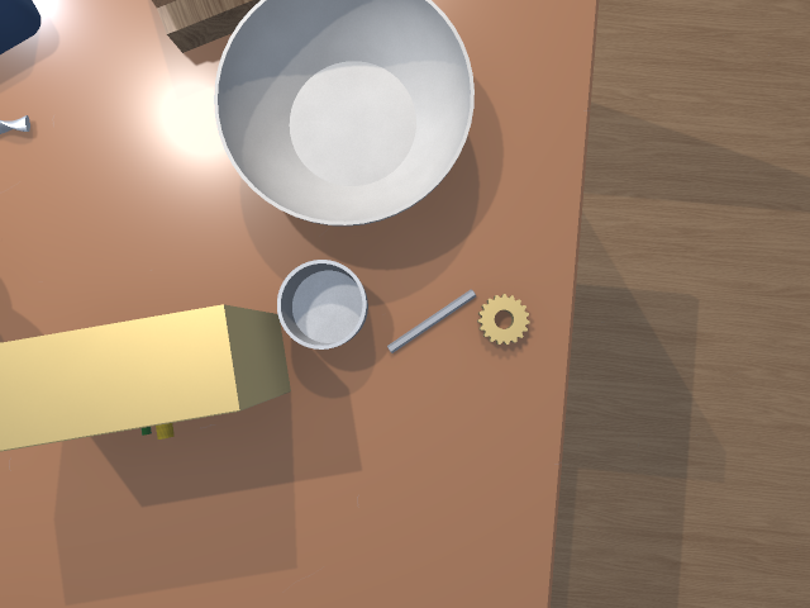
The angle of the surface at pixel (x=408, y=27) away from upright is 36 degrees.
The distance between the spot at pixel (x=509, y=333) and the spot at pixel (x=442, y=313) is 3.6 cm.
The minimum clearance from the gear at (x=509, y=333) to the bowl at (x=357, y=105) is 6.2 cm.
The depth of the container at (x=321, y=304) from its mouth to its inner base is 2.1 cm.
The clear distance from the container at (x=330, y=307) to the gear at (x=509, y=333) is 5.6 cm.
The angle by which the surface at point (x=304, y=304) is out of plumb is 90 degrees.
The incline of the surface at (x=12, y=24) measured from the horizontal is 90 degrees.
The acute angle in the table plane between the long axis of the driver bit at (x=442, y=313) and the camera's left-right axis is 34 degrees.
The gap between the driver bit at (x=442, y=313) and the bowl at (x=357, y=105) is 5.6 cm.
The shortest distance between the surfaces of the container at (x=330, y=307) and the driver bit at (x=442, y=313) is 1.6 cm.
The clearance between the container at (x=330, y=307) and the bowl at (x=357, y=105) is 1.7 cm.
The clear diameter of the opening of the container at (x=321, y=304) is 3.9 cm.
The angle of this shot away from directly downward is 4 degrees.
